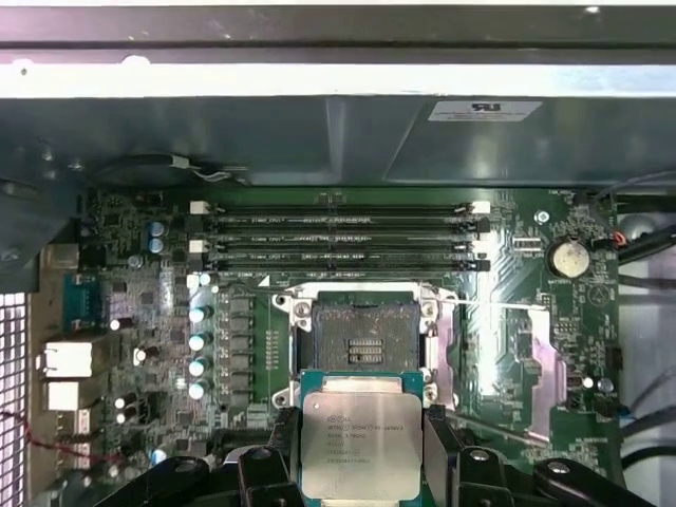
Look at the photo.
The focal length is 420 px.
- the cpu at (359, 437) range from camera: 14.9 cm.
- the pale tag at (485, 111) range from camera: 12.6 cm.
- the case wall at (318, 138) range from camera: 15.6 cm.
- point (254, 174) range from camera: 21.5 cm.
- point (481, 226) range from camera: 22.0 cm.
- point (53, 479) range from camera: 21.1 cm.
